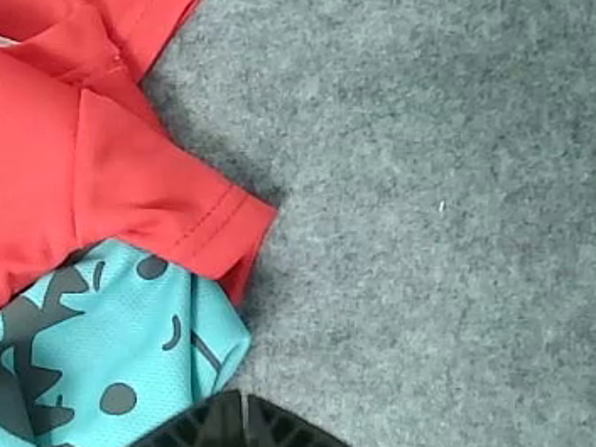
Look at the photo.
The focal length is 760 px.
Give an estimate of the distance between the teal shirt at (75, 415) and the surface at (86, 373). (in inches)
0.5 in
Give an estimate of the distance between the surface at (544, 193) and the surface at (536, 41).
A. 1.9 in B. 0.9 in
A
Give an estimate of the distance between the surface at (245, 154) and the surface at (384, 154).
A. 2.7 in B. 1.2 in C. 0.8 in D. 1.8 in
D
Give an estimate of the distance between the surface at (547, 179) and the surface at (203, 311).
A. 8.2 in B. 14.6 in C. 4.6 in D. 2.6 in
C
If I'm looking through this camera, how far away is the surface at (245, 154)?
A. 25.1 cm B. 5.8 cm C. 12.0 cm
A
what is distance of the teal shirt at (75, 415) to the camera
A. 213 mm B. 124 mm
A
